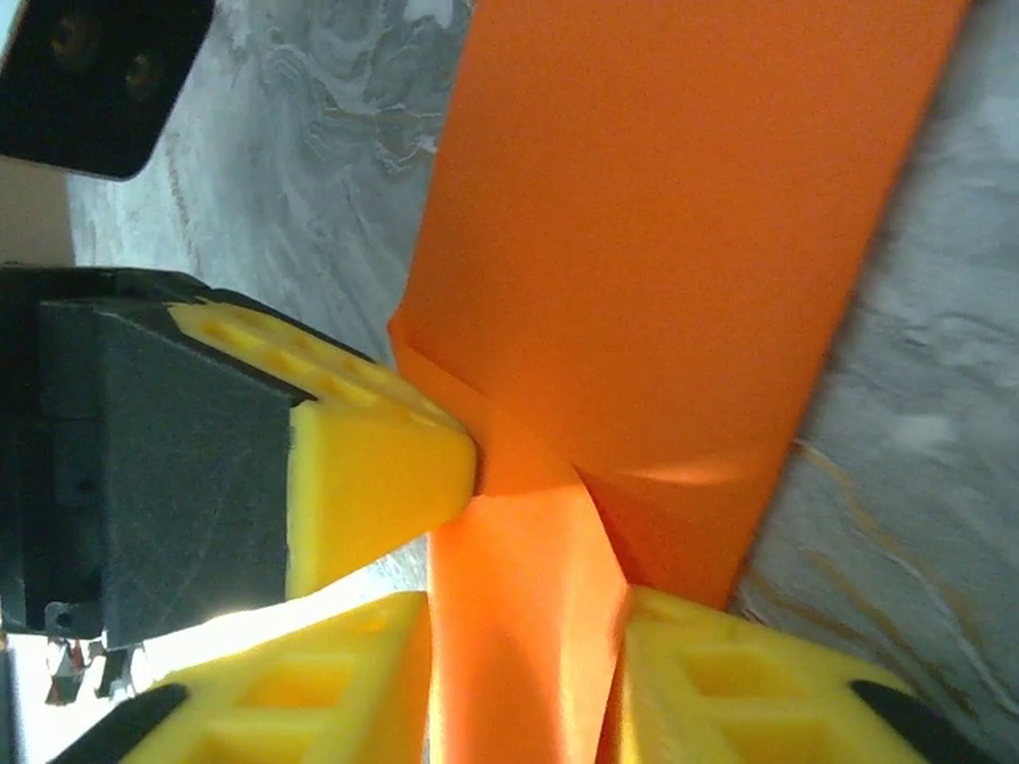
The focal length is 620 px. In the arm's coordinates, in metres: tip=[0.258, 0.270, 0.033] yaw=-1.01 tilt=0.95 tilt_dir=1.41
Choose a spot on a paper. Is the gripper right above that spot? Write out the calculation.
Paper: at (669, 239)
Where the gripper would land: (582, 601)
Error right in the picture ~ 0.020 m
Error up in the picture ~ 0.057 m
Picture right, in the arm's axes = (cos(yaw), sin(yaw)) = (cos(-1.01), sin(-1.01)) = (0.532, -0.847)
Picture up, in the arm's axes = (-sin(yaw), cos(yaw)) = (0.847, 0.532)
Move = error right * picture right + error up * picture up = 0.020 * (0.532, -0.847) + 0.057 * (0.847, 0.532) = (0.059, 0.013) m
Goal = tip + move = (0.258, 0.270) + (0.059, 0.013) = (0.317, 0.283) m
Length of the move = sqrt(0.059**2 + 0.013**2) = 0.060 m
Lined up (within 0.02 m)? 0.060 >= 0.02, so no
